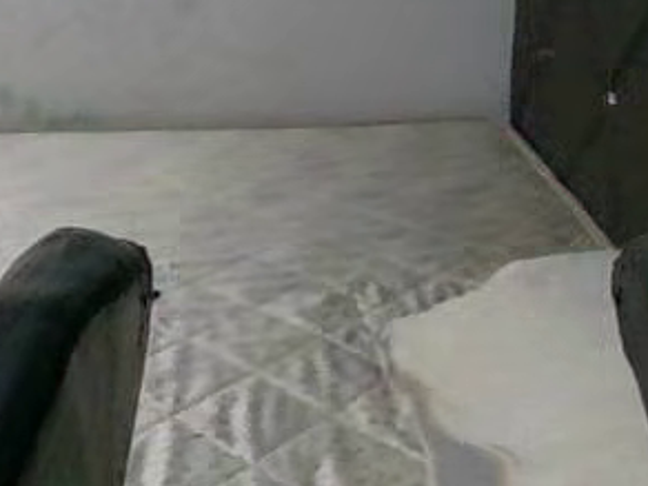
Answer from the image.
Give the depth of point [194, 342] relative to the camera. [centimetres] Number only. 87.5
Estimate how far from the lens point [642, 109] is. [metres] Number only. 0.957
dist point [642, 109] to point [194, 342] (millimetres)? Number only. 530
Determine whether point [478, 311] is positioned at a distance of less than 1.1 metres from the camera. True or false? true
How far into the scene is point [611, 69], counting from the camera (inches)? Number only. 40.6
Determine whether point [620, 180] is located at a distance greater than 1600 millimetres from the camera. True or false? false
